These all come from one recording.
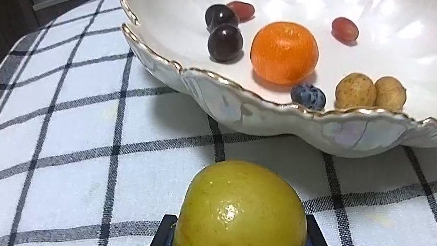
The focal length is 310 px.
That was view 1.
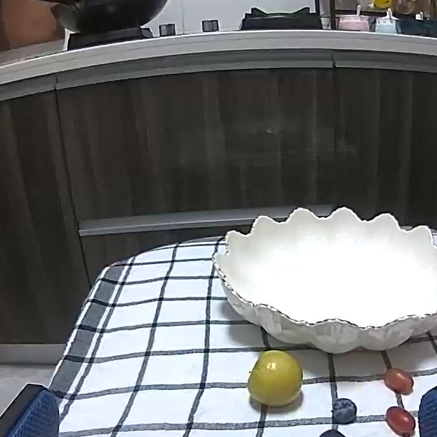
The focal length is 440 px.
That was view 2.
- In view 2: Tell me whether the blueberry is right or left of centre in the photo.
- right
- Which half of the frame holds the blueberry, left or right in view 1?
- right
